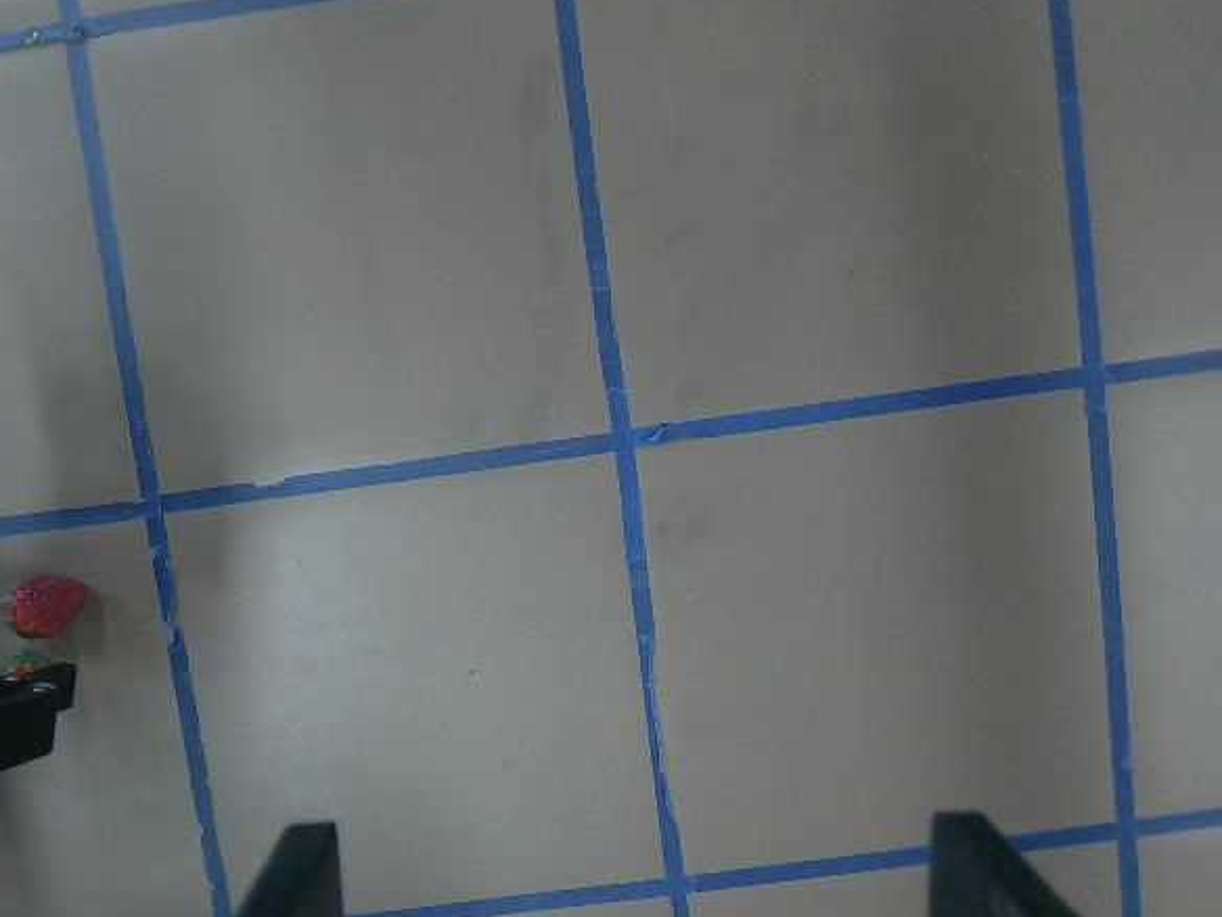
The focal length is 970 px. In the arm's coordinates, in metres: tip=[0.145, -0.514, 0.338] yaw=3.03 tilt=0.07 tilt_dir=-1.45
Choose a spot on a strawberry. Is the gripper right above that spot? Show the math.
Strawberry: pixel (42, 604)
Spot straight below the gripper: (597, 579)
Error right in the picture ≈ -0.273 m
Error up in the picture ≈ -0.003 m
Picture right, in the arm's axes = (cos(yaw), sin(yaw)) = (cos(3.03), sin(3.03)) = (-0.994, 0.111)
Picture up, in the arm's axes = (-sin(yaw), cos(yaw)) = (-0.111, -0.994)
Move = error right × picture right + error up × picture up = -0.273 × (-0.994, 0.111) + (-0.003) × (-0.111, -0.994) = (0.272, -0.027) m
Target = tip + move = (0.145, -0.514) + (0.272, -0.027) = (0.417, -0.541) m
Distance to move = √(0.272² + (-0.027)²) = 0.273 m
Lined up (within 0.02 m)? 0.273 ≥ 0.02, so no
